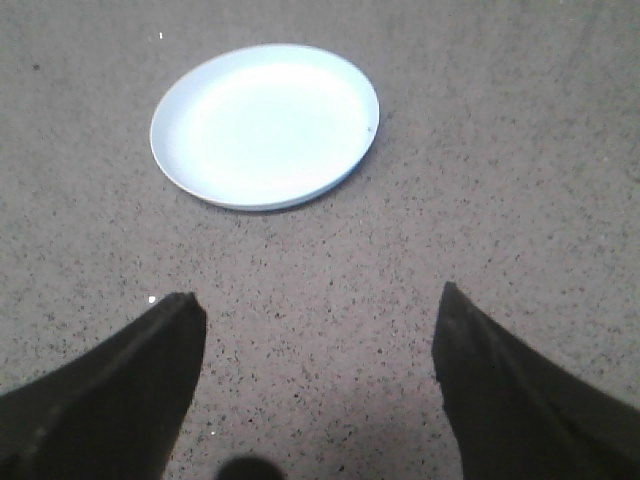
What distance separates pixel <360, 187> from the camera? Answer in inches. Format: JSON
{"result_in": 14.5}
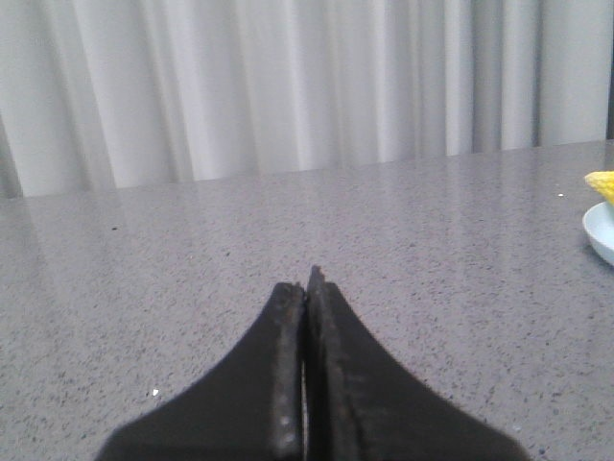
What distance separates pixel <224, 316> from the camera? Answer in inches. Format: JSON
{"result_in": 13.5}
